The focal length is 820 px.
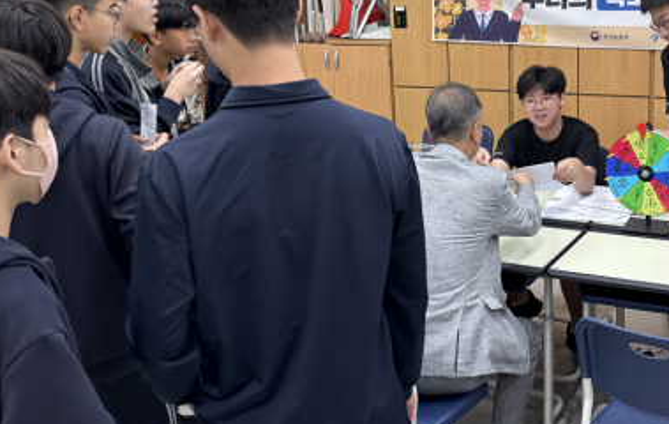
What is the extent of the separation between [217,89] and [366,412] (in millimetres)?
2162

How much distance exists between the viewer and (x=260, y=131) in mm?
1199

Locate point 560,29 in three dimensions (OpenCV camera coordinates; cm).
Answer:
(139, -112, 498)

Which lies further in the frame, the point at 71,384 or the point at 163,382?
the point at 163,382

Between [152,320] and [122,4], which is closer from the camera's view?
[152,320]

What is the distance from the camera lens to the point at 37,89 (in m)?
1.23

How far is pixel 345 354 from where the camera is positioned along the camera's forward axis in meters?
1.26

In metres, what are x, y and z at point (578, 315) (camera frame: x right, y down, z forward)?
(1.02, 0.43, 3.36)

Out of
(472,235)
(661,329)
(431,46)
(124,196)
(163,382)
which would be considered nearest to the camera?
(163,382)

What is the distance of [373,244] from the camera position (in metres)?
1.26

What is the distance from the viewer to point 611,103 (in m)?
4.86

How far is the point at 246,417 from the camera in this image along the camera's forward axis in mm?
1290

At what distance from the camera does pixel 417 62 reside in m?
5.59

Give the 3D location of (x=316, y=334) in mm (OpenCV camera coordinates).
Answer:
(-26, 184, 1240)

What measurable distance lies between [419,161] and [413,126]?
3.51m

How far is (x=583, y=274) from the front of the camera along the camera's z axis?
2429 millimetres

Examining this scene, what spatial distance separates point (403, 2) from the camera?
5.55m

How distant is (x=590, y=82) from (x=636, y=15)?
48 centimetres

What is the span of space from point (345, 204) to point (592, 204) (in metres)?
2.14

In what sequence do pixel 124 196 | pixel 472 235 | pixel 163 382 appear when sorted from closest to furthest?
pixel 163 382 → pixel 124 196 → pixel 472 235

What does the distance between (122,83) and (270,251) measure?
5.58ft

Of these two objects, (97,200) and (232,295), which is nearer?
(232,295)

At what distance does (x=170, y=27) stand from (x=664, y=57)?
6.07 feet
